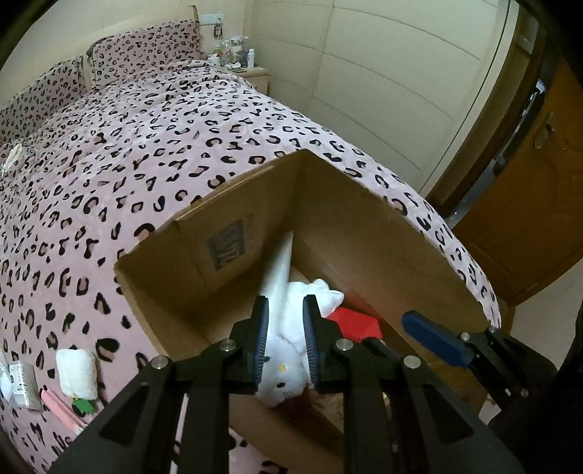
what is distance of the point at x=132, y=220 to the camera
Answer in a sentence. I'd say 28.6 cm.
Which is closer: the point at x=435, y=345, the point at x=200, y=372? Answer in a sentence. The closer one is the point at x=200, y=372.
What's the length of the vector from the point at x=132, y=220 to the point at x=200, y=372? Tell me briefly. 31.6 cm or so.
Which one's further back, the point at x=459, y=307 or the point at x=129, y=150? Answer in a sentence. It's the point at x=129, y=150.
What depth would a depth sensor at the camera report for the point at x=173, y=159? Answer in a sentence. It's 37.3 cm away.
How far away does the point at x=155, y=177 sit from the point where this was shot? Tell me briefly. Close to 34.2 cm.
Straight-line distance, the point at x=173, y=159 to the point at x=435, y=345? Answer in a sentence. I'd say 46.7 cm.
